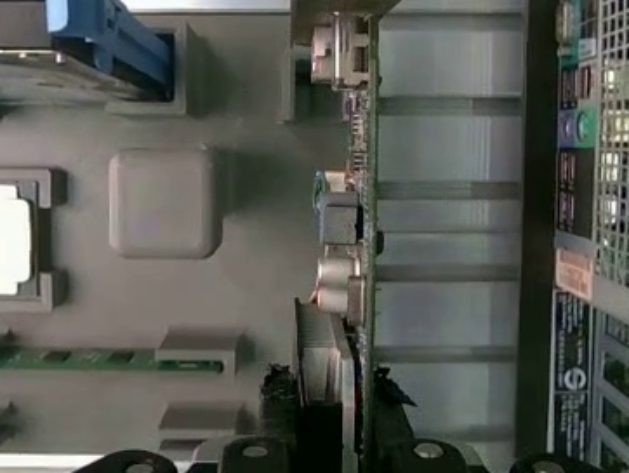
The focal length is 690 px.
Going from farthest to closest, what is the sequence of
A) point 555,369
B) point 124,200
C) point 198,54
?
point 555,369, point 198,54, point 124,200

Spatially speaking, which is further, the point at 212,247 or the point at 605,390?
the point at 605,390

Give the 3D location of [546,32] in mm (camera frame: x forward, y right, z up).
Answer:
(299, 103, 91)

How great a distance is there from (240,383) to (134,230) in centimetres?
16.7

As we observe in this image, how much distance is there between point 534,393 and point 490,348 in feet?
0.091

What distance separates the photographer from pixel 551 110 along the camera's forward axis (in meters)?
0.304

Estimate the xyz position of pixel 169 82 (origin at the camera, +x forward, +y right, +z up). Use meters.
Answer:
(0.276, -0.060, 0.063)

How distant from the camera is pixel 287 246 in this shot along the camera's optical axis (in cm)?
32.3

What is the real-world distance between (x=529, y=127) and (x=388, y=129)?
6.3 centimetres

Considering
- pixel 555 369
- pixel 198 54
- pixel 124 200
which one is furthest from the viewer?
pixel 555 369

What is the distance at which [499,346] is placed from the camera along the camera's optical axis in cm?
33.5

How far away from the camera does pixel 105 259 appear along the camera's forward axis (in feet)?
1.049

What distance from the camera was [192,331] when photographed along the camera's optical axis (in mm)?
326

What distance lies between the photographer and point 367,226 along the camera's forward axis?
141mm

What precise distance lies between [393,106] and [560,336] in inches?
5.14

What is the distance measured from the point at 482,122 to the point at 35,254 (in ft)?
0.704

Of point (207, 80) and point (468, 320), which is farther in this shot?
point (468, 320)

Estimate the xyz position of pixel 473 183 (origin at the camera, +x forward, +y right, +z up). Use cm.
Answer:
(32.6, 7.5, 2.5)

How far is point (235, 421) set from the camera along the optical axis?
317 millimetres

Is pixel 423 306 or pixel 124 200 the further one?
pixel 423 306

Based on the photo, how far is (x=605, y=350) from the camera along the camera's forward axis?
0.309m

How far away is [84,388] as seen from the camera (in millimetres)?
326

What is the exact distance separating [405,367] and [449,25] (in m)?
0.164
